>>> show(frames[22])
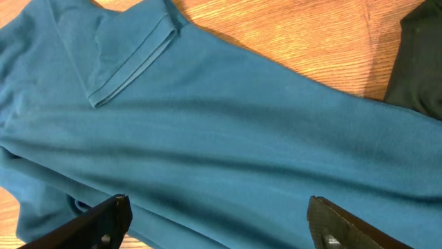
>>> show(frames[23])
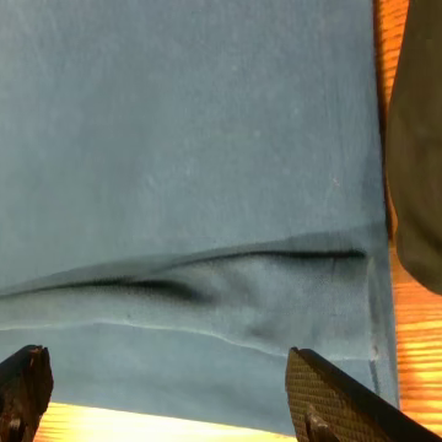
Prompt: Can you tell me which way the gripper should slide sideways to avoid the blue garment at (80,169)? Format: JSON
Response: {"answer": "right"}

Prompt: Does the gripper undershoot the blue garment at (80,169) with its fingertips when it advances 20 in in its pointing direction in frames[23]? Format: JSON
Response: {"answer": false}

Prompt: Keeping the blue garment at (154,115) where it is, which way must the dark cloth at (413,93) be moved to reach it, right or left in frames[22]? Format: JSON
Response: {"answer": "left"}

